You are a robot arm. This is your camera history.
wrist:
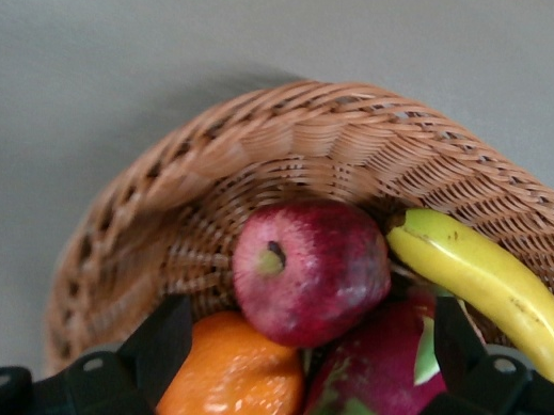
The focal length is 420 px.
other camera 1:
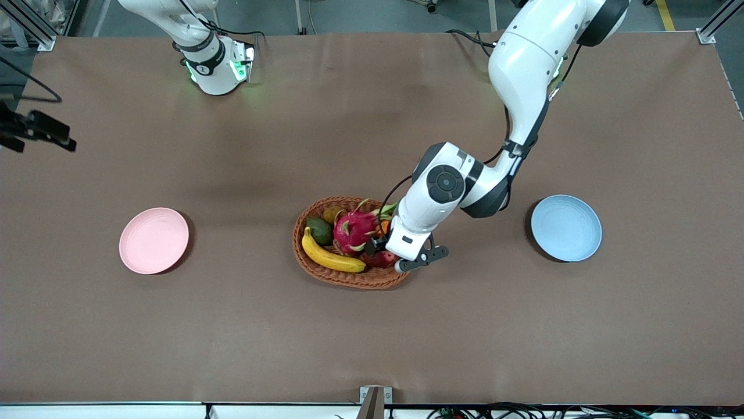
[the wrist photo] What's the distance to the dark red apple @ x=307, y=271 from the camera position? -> 0.178 m
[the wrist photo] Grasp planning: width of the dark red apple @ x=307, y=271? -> 0.077 m
